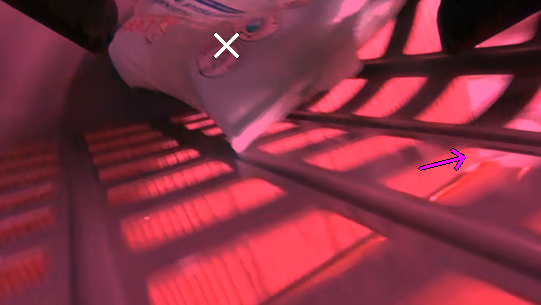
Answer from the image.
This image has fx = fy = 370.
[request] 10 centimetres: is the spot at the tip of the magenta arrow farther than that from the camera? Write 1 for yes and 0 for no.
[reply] 0
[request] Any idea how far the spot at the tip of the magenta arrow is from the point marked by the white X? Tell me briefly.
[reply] Roughly 7.0 centimetres.
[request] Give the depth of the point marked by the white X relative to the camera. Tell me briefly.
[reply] 10.5 centimetres or so.
